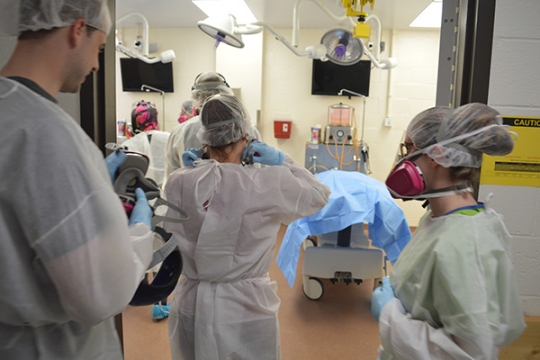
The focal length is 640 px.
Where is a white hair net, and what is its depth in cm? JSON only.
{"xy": [460, 134], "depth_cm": 165.8}
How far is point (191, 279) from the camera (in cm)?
208.9
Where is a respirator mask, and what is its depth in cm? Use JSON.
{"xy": [416, 181], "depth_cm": 168.0}
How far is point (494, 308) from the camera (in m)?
1.54
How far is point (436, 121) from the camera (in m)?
1.69
